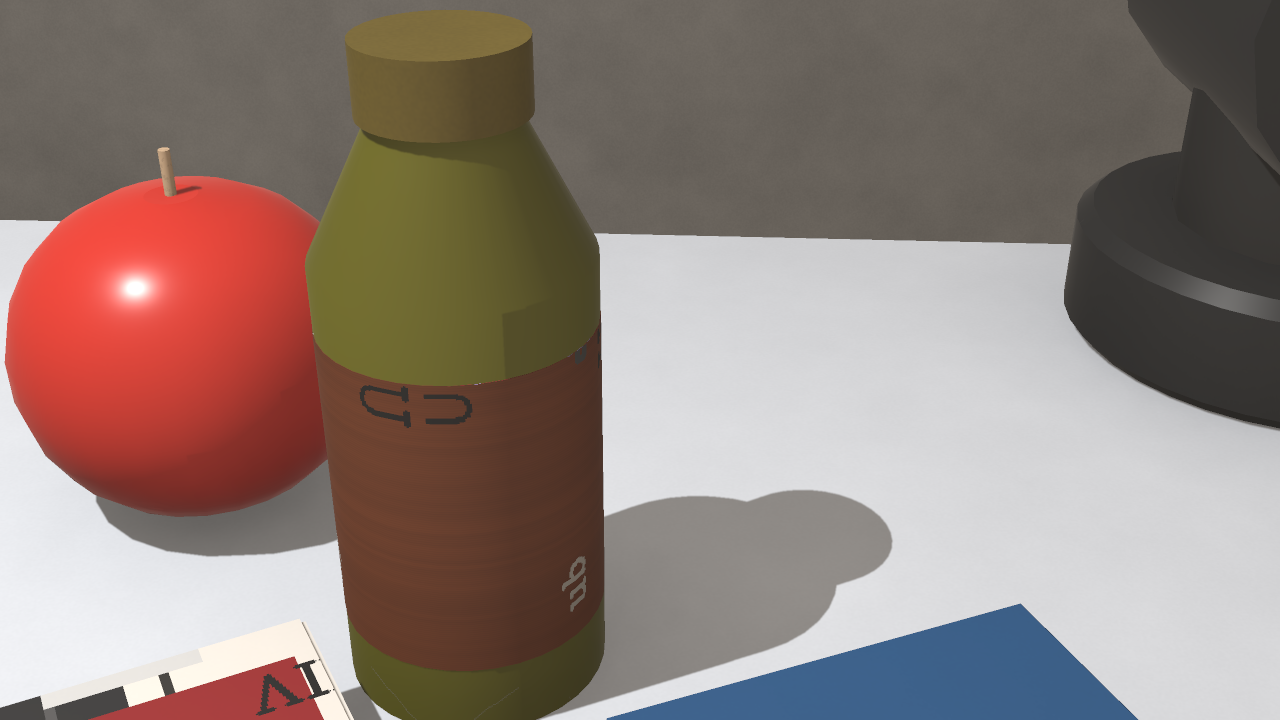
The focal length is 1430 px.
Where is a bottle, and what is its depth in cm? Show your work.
Pixel: (460, 380)
Edges: (317, 368), (601, 362)
Size in pixels = √((601 − 317)² + (368 − 362)²) = 284 px
Physical size ≈ 4.9 cm
Distance from the camera = focal length × physical size ÷ size in pixels = 1430 × 4.9 ÷ 284 = 24.7 cm
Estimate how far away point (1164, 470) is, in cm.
34.8
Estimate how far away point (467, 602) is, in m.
0.254
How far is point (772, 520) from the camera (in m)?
0.329
